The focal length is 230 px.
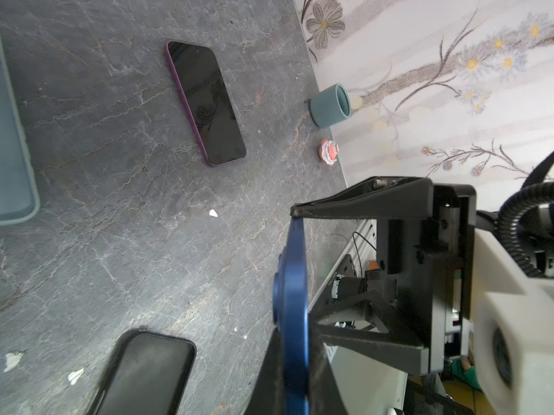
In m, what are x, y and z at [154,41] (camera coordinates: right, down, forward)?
(-0.142, -0.182, 0.284)

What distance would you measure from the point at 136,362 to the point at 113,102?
0.235 meters

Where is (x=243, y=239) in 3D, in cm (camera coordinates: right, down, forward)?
(-4.6, 4.4, 34.4)

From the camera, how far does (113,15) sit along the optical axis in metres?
0.256

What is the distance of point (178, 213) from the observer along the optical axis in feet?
0.913

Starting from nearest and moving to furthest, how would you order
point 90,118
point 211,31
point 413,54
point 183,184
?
point 90,118, point 183,184, point 211,31, point 413,54

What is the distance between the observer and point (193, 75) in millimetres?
308

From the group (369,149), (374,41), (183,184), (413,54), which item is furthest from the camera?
(369,149)

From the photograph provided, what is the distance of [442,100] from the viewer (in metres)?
0.519

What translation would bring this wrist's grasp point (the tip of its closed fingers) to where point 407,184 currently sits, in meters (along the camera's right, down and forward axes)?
(0.065, -0.062, 0.029)

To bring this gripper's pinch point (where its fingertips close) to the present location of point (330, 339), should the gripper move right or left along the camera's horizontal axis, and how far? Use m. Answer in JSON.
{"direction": "right", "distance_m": 0.027}

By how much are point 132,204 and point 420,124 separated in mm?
633

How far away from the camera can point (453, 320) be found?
131 mm

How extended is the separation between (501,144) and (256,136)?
55.5 cm

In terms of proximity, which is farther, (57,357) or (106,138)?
(106,138)

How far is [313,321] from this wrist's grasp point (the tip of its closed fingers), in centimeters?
7.6

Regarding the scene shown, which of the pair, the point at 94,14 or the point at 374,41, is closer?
the point at 94,14

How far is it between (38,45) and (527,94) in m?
0.758

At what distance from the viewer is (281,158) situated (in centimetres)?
43.3

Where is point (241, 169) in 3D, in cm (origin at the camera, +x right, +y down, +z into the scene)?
(-5.1, -5.3, 35.8)

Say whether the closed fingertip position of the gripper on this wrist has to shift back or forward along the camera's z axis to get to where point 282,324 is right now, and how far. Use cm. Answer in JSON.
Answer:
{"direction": "back", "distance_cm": 2.4}

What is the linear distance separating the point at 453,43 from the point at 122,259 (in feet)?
2.286

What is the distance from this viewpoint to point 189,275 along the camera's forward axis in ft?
0.912

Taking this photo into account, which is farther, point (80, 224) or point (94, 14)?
point (94, 14)

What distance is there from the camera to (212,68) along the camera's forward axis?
0.329 metres

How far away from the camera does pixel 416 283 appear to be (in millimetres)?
143

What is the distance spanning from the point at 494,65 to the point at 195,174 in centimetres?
62.8
